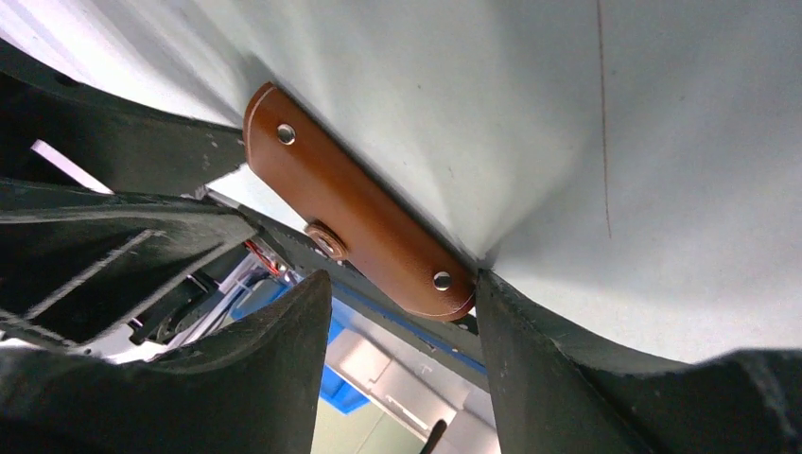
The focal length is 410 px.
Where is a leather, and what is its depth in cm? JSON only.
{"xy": [307, 169], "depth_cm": 13.7}
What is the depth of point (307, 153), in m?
0.134
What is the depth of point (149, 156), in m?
0.183
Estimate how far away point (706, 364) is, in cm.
4.0
